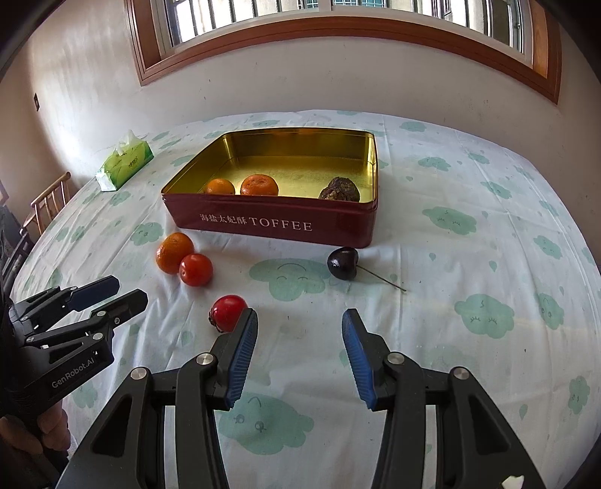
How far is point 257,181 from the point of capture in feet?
0.79

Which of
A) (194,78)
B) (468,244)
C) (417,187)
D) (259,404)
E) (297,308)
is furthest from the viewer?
(194,78)

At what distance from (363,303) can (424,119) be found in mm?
642

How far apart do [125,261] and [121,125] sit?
1.15 metres

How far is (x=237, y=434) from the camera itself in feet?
0.39

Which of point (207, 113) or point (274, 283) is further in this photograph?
point (207, 113)

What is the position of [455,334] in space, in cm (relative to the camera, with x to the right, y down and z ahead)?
(12.5, 6.4, 14.6)

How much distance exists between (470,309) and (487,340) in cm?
3.3

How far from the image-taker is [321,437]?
0.11 m

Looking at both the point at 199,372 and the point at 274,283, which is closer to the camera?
the point at 199,372

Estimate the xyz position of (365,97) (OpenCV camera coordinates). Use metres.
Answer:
(0.190, -0.454, 0.538)

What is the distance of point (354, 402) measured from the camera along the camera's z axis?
0.13m

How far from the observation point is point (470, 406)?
4.7cm

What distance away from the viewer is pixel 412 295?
17.5cm

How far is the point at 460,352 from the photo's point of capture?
13.6 cm

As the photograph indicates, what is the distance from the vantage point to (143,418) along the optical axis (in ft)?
0.14

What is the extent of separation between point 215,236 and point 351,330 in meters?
0.19
